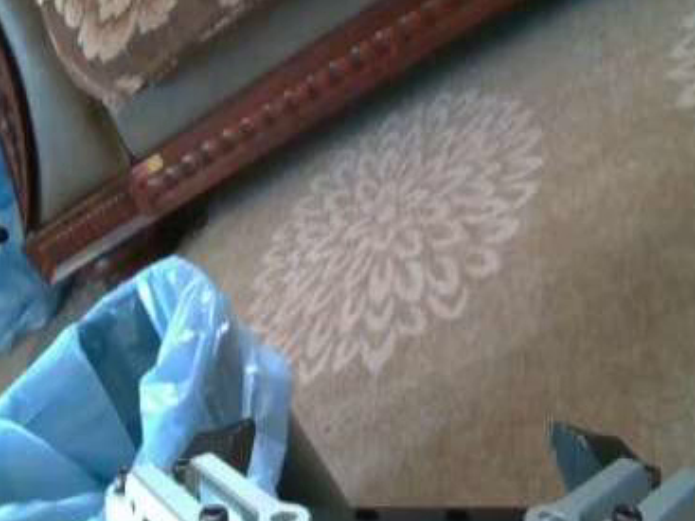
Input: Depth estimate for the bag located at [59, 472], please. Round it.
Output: 43 centimetres or so.
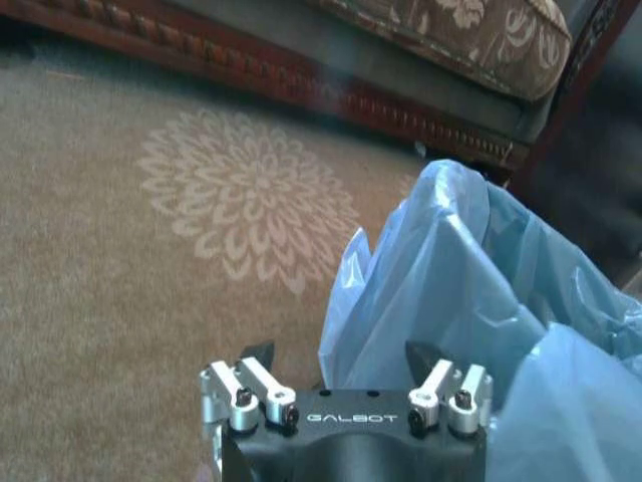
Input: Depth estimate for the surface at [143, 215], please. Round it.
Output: 49 centimetres or so.
